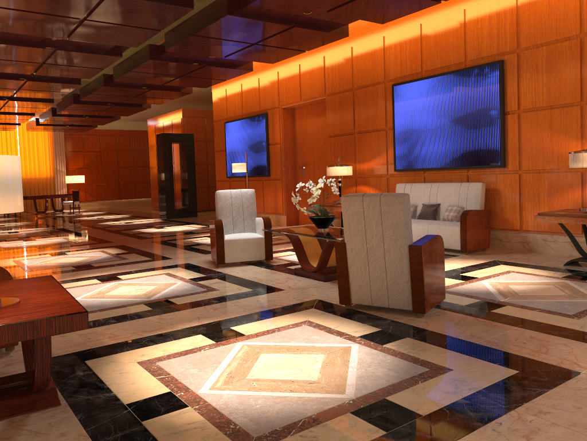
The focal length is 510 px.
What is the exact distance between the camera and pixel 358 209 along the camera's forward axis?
3.99m

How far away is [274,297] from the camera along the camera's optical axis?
4.72m

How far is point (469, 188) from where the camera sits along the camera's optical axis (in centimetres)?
711

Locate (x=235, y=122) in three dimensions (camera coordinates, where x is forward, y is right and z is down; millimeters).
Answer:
(12752, -1461, -1958)

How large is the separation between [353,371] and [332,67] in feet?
25.2

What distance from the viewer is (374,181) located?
9.01m

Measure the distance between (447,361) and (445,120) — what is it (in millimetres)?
5310

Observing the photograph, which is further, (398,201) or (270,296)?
(270,296)

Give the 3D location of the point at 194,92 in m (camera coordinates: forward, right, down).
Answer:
(17.92, -3.49, -3.78)

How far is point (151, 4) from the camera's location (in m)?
6.24

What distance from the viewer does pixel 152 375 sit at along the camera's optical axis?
294cm

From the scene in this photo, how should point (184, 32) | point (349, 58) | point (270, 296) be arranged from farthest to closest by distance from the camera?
point (349, 58), point (184, 32), point (270, 296)

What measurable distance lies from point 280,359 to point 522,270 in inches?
141

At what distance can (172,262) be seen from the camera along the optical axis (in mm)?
6949

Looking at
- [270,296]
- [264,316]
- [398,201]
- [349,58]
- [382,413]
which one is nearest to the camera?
[382,413]

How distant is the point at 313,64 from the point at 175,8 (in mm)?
4227

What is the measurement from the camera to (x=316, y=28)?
7628 millimetres

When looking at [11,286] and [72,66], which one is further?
[72,66]

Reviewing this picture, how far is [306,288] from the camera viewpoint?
5056mm

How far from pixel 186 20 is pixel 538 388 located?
23.0 feet

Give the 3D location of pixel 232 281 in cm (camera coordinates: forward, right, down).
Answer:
(552, -66, 88)

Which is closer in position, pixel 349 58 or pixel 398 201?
pixel 398 201

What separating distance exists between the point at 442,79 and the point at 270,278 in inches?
165
